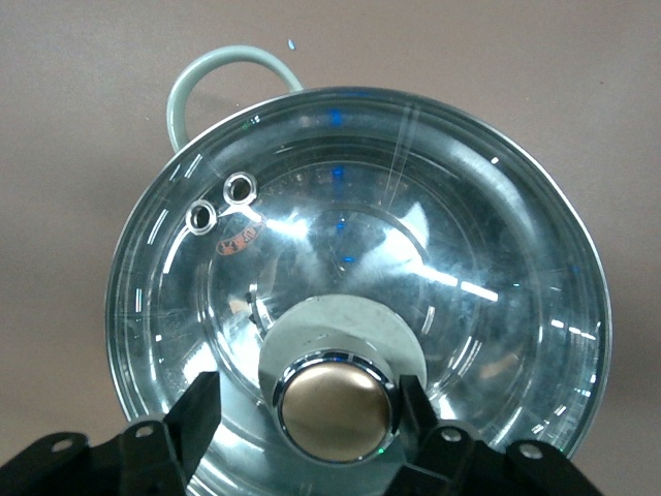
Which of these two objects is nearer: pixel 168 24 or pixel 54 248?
pixel 168 24

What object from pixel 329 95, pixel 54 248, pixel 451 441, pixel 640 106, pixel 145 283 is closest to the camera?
pixel 451 441

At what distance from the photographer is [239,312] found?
0.215 m

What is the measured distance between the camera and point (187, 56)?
30.2 cm

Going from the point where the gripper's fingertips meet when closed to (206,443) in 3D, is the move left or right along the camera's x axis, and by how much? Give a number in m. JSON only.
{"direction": "left", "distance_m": 0.034}

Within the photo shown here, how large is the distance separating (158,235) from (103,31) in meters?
0.212

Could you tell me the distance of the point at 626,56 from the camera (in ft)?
0.959

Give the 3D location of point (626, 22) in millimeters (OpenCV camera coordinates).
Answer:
(212, -167, 289)

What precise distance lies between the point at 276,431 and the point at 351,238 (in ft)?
0.364

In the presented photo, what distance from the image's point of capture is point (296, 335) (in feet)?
0.512

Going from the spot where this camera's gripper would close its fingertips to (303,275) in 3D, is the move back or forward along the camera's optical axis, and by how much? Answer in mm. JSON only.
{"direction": "forward", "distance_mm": 46}

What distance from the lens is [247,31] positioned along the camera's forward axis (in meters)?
0.298

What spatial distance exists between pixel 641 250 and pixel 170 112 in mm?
350

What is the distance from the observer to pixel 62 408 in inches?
13.79

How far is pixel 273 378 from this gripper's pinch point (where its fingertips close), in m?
0.020

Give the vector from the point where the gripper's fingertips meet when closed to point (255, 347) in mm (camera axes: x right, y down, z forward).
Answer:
(-31, -11, 49)

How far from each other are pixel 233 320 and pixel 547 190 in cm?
16.5

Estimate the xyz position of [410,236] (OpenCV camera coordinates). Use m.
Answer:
(0.039, -0.008, 0.202)

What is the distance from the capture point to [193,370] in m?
0.218

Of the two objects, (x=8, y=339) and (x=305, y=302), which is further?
(x=8, y=339)

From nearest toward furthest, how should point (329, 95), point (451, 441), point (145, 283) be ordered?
point (451, 441) < point (329, 95) < point (145, 283)

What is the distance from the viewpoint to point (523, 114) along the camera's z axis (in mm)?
301

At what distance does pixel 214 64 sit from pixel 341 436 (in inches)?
6.73

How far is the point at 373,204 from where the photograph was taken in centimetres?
20.1

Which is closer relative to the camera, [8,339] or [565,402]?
[565,402]

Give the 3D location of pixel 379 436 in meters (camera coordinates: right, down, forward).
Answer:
(0.016, 0.064, 0.139)

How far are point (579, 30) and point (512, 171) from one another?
0.664 feet
